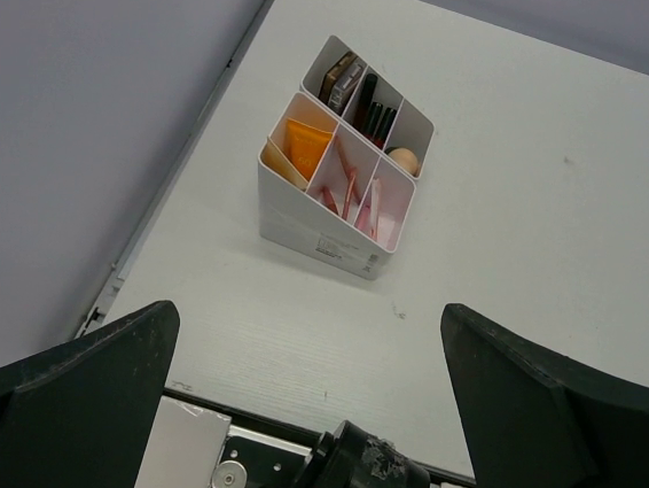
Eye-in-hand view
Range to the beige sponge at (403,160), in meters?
about 0.500 m
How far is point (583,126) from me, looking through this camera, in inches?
about 26.1 in
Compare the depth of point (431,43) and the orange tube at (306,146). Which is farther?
point (431,43)
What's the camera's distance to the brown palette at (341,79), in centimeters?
about 44.5 cm
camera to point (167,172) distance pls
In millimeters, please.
about 549 mm
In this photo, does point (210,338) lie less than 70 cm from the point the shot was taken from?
yes
